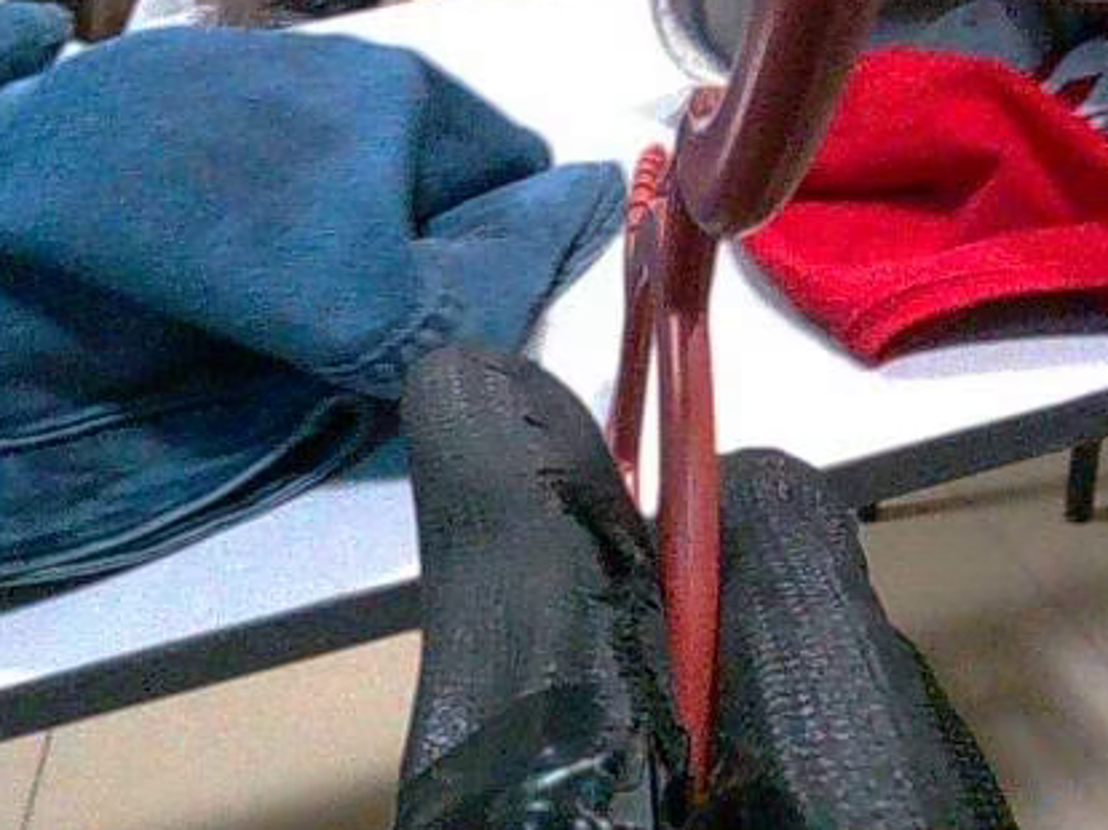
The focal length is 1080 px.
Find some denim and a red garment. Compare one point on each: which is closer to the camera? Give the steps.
Denim: pixel (161, 261), depth ≈ 25.4 cm
Red garment: pixel (964, 191), depth ≈ 34.6 cm
Comparison: 25.4 < 34.6
Closer to the camera: denim
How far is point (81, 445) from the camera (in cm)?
27.0
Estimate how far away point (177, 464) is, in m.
0.27
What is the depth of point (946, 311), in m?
0.29
